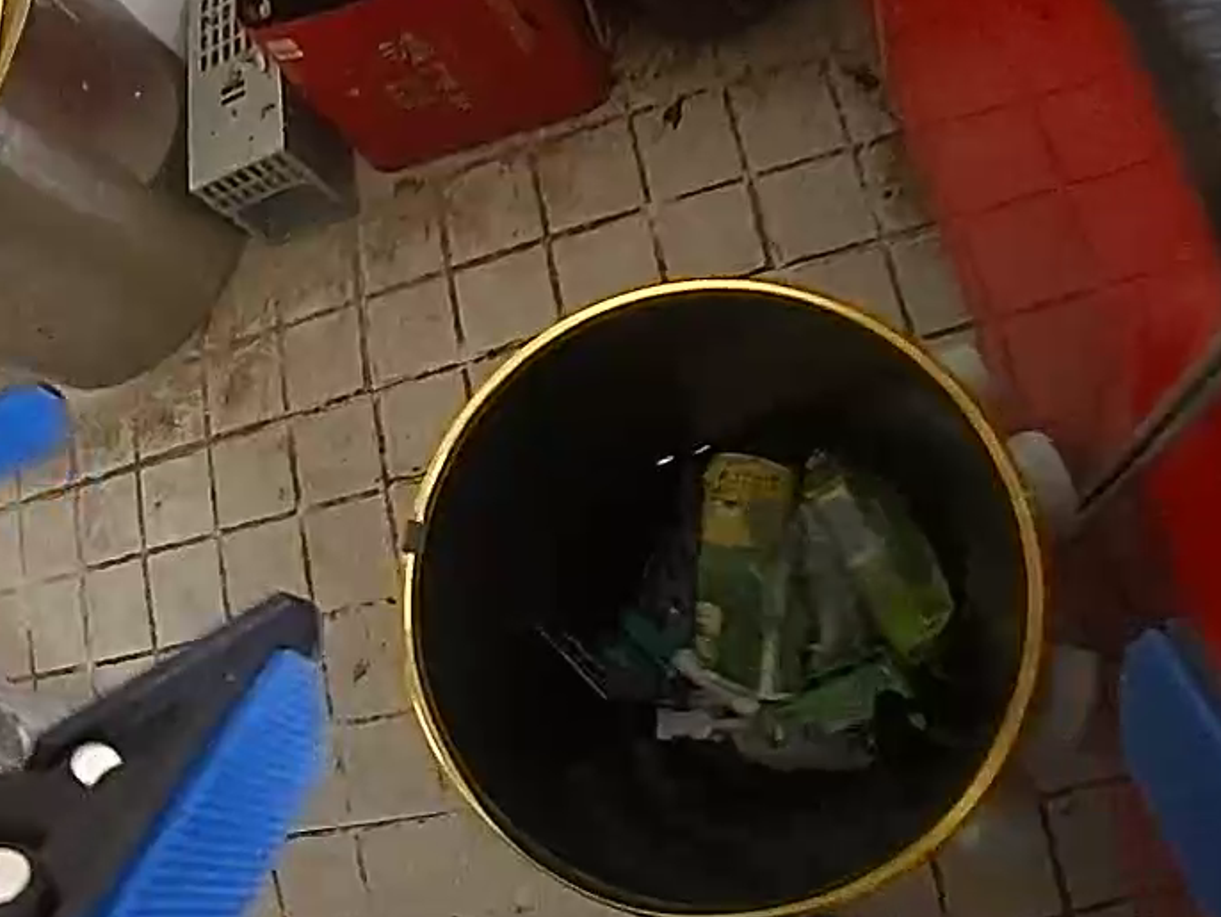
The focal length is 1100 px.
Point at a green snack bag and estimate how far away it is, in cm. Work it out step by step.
Pixel: (864, 519)
Edges: (822, 455), (936, 641)
Size in pixels = sqrt((936 - 822)^2 + (641 - 455)^2) = 218 px
Actual size ≈ 11.6 cm
Distance from the camera = focal length * actual size / size in pixels = 1100 * 11.6 / 218 = 58.5 cm
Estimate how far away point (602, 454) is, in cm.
53.3
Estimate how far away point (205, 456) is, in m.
1.010
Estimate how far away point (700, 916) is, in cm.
35.5
